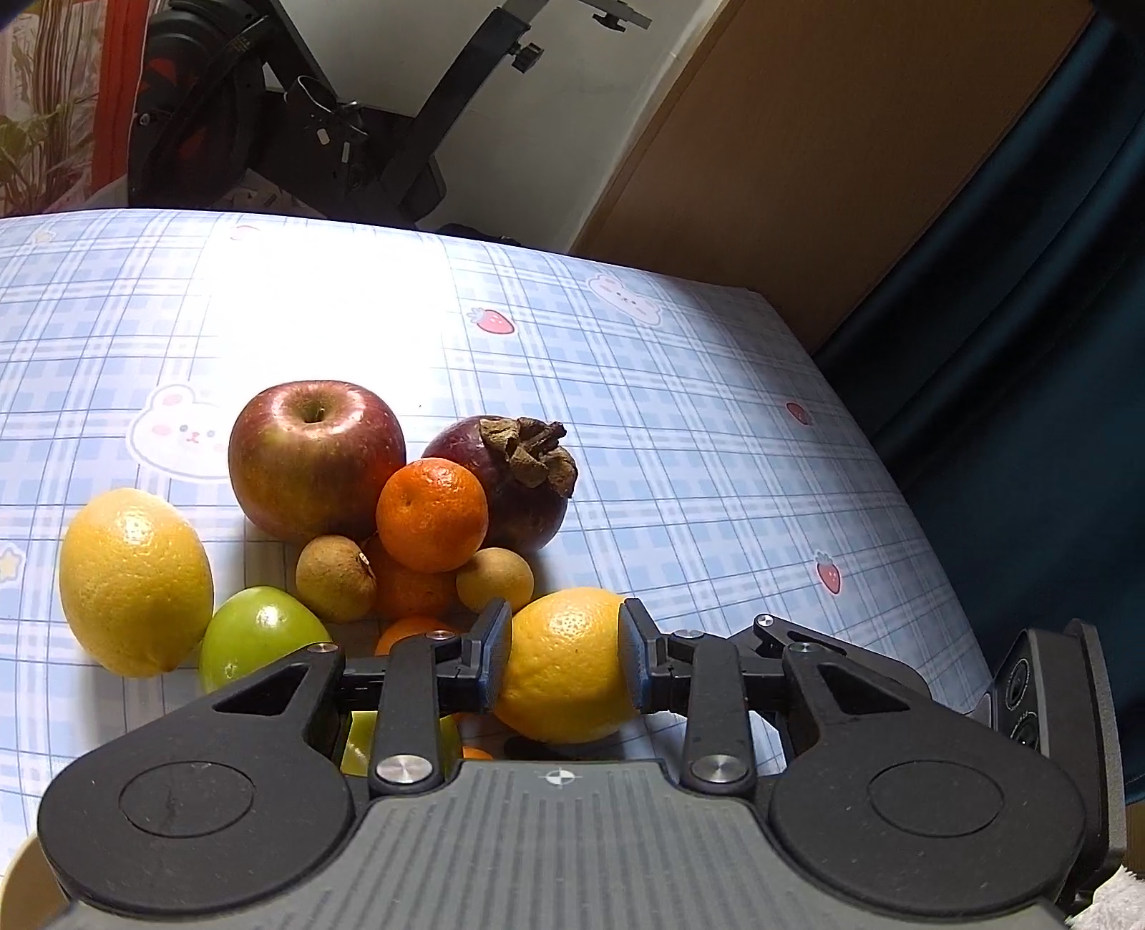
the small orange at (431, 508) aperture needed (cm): 4
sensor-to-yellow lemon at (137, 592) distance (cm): 11
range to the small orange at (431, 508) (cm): 16
